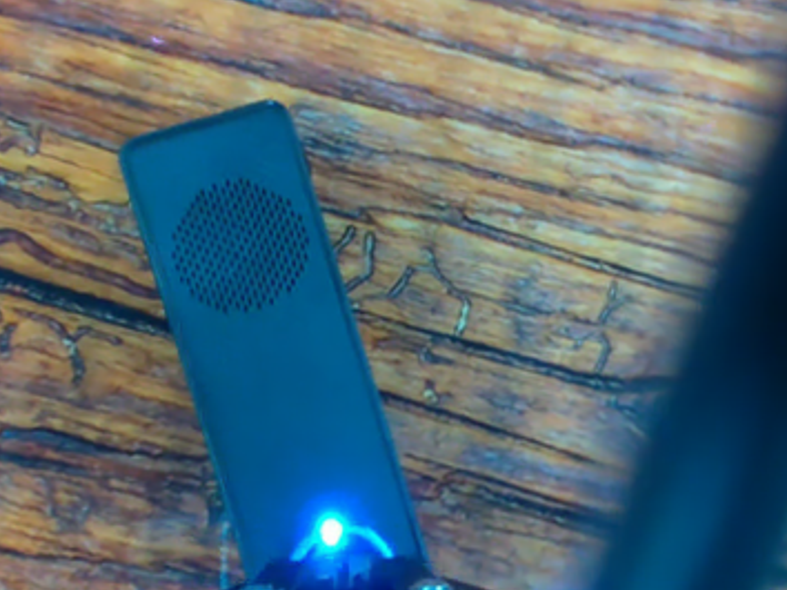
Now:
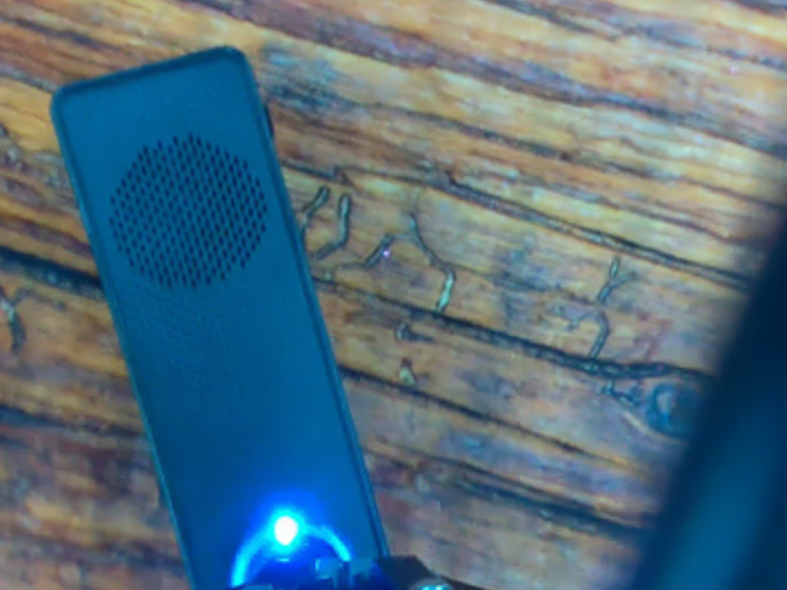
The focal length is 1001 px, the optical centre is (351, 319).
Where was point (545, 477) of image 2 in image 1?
[559, 486]
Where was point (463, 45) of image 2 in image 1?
[469, 98]
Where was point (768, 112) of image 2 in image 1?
[740, 149]
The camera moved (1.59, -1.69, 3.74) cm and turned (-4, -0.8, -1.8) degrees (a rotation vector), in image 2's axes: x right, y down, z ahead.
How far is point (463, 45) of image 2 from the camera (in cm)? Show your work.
Same point in image 1: (469, 98)
Lens distortion: small
Corrected for the turn = (469, 98) rotated by (4, 0.8, 1.8) degrees = (494, 27)
Shift in x = 494 - 463 = 31 px
Pixels from centre = 494 - 351 = 143 px
Depth = (focal length * move right - pixels from centre * move ahead) / shift = (1001 * 1.59 - 143 * 3.74) / 31 = (1591.59 - 534.82) / 31 = 1056.77 / 31 = 34.1 cm
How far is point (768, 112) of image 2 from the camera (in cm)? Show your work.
Same point in image 1: (740, 149)
Lens distortion: small
Corrected for the turn = (740, 149) rotated by (4, 0.8, 1.8) degrees = (768, 88)
Shift in y = 88 - 112 = -24 px
Pixels from centre = 88 - 319 = -231 px
Depth = (focal length * move down - pixels from centre * move ahead) / shift = (1001 * (-1.69) - (-231) * 3.74) / (-24) = (-1691.69 - (-863.94)) / (-24) = -827.75 / (-24) = 34.5 cm
